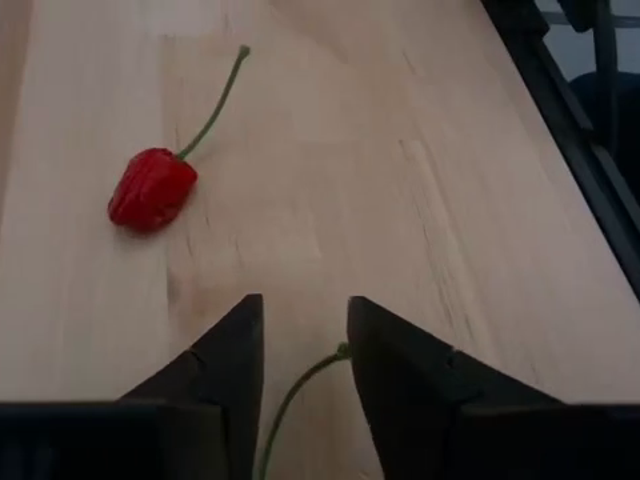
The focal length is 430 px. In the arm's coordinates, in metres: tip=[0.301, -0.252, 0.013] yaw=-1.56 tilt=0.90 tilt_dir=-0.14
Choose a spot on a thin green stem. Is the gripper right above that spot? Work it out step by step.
Thin green stem: pixel (287, 402)
Spot straight below the gripper: (292, 336)
Gap right in the image: about -0.001 m
Gap up in the image: about -0.018 m
Image right, in the arm's axes = (cos(yaw), sin(yaw)) = (cos(-1.56), sin(-1.56)) = (0.011, -1.000)
Image up, in the arm's axes = (-sin(yaw), cos(yaw)) = (1.000, 0.011)
Move = gap right * image right + gap up * image up = -0.001 * (0.011, -1.000) + (-0.018) * (1.000, 0.011) = (-0.018, 0.001) m
Goal = tip + move = (0.301, -0.252) + (-0.018, 0.001) = (0.283, -0.251) m
Distance to move = sqrt((-0.018)^2 + 0.001^2) = 0.018 m
Lined up (within 0.02 m)? 0.018 < 0.02, so yes
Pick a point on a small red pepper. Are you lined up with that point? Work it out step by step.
Small red pepper: pixel (152, 194)
Spot straight below the gripper: (292, 336)
Gap right in the image: about -0.043 m
Gap up in the image: about 0.036 m
Image right, in the arm's axes = (cos(yaw), sin(yaw)) = (cos(-1.56), sin(-1.56)) = (0.011, -1.000)
Image up, in the arm's axes = (-sin(yaw), cos(yaw)) = (1.000, 0.011)
Move = gap right * image right + gap up * image up = -0.043 * (0.011, -1.000) + 0.036 * (1.000, 0.011) = (0.036, 0.043) m
Goal = tip + move = (0.301, -0.252) + (0.036, 0.043) = (0.337, -0.209) m
Distance to move = sqrt(0.036^2 + 0.043^2) = 0.056 m
Lined up (within 0.02 m)? 0.056 >= 0.02, so no
